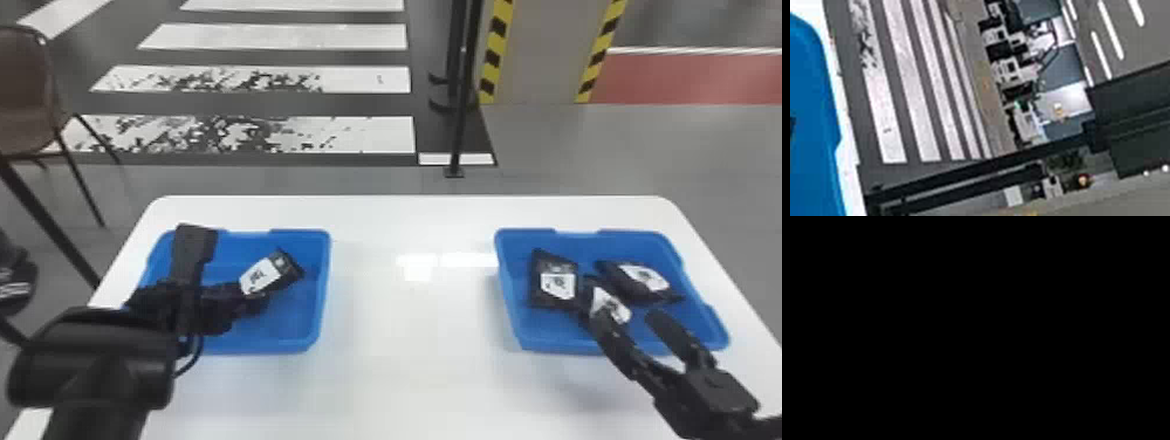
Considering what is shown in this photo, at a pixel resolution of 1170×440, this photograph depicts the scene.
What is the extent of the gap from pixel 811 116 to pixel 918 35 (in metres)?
4.10

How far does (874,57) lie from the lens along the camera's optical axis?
2.96 meters

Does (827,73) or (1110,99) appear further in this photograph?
(1110,99)

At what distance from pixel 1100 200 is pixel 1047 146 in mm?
813

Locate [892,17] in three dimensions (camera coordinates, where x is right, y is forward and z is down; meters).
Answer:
(-0.762, 3.674, -0.784)

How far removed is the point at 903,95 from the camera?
341.4cm

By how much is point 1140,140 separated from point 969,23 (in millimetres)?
6120

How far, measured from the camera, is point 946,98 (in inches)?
191.08

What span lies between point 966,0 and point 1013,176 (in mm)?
5413

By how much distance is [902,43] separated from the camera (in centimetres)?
372.7

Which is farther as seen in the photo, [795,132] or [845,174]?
[845,174]

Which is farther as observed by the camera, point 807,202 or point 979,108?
point 979,108

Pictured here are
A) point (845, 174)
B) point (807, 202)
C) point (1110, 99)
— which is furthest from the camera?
point (1110, 99)

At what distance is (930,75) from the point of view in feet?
14.34

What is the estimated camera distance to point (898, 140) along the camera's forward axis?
3003mm

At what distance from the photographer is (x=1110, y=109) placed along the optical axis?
63.14 inches

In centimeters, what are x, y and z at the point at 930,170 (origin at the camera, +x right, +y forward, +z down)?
(-40.0, 350.5, 48.6)

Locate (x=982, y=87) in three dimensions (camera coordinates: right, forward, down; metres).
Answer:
(0.030, 7.657, -0.362)

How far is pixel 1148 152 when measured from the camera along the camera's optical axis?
1.63 meters

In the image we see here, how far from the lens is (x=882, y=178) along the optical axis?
256.2 cm

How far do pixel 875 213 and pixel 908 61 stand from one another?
5.621ft

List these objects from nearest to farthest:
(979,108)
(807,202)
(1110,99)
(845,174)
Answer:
(807,202), (845,174), (1110,99), (979,108)

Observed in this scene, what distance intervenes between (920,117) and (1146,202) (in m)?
1.95
